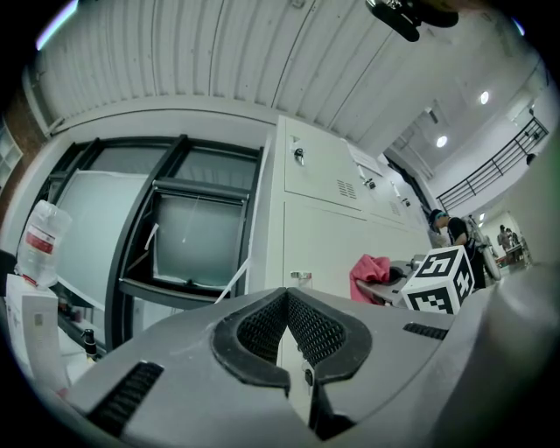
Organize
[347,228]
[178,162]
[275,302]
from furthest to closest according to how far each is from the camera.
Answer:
[178,162], [347,228], [275,302]

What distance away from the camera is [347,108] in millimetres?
1179

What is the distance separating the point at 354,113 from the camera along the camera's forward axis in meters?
1.210

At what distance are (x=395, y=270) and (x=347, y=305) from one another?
21.5cm

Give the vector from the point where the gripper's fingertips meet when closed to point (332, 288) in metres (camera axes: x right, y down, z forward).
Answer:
(0.087, 0.076, 0.126)

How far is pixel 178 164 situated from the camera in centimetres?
119.2

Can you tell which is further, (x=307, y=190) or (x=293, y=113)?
(x=293, y=113)

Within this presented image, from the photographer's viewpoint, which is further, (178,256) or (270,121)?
(270,121)

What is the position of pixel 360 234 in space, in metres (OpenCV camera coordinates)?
(0.207, 0.034, 0.325)

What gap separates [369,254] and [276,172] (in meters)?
0.321

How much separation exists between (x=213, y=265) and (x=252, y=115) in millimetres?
1528

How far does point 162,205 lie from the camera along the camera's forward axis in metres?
0.951

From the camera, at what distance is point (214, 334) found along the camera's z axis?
4.4 centimetres

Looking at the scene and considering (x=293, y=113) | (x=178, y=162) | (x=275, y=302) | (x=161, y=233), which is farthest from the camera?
(x=293, y=113)

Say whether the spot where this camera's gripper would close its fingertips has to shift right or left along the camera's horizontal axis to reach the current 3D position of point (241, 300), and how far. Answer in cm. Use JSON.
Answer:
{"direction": "left", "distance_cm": 3.7}

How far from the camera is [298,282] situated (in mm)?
221

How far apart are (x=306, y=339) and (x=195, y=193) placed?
122.9 centimetres

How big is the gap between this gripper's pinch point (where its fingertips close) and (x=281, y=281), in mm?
114

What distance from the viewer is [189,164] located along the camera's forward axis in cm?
126.6

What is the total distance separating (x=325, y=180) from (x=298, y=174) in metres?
0.086

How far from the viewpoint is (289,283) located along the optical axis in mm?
216

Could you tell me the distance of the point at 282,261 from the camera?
230 mm

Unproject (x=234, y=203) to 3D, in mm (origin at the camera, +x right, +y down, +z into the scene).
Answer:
(-423, -162, 1089)

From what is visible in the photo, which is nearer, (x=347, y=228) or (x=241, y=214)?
(x=347, y=228)

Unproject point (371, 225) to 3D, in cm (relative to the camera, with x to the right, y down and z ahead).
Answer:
(26.6, 0.9, 35.9)

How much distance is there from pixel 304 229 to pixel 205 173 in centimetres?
146.9

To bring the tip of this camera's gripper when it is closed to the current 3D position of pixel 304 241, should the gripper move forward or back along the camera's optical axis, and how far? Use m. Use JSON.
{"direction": "forward", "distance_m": 0.152}
